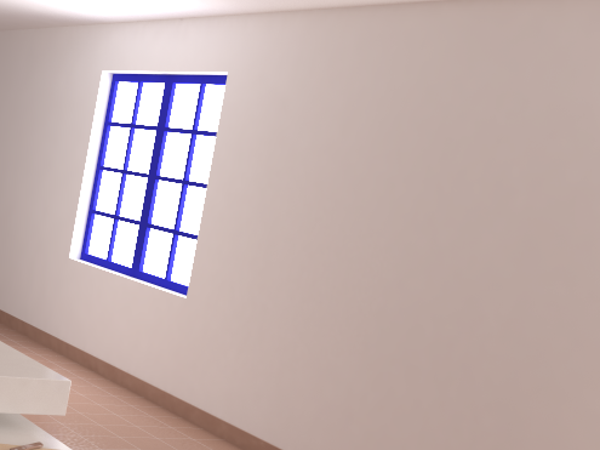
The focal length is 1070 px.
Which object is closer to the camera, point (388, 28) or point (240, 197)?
point (388, 28)

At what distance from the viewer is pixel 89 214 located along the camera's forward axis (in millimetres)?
8100

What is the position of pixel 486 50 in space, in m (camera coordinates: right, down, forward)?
(0.85, -0.80, 5.02)

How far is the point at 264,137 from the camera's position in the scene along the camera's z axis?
6.29m

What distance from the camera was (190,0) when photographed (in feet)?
21.3

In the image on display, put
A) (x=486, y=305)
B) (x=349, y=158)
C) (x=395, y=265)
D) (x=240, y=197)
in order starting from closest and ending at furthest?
1. (x=486, y=305)
2. (x=395, y=265)
3. (x=349, y=158)
4. (x=240, y=197)

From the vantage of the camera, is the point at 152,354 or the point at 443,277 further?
the point at 152,354

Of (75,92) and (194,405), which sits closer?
(194,405)

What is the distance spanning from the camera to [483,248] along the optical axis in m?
4.87

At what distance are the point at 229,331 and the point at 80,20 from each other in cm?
311

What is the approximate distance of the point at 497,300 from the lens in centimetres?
476

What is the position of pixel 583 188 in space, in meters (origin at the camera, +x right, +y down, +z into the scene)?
(1.16, -0.15, 4.50)

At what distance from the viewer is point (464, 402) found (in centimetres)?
482

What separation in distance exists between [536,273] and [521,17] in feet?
3.80

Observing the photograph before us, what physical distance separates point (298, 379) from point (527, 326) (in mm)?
1533

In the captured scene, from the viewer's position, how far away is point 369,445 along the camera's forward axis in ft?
17.2

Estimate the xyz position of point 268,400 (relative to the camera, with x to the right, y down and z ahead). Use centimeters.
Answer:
(-18, 97, 591)

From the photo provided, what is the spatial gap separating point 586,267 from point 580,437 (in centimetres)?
68

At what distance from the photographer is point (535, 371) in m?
4.55

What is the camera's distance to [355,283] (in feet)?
18.0

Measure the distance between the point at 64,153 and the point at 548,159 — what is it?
15.4 feet

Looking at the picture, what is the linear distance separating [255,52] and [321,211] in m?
1.25

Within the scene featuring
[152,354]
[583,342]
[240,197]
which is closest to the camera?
[583,342]
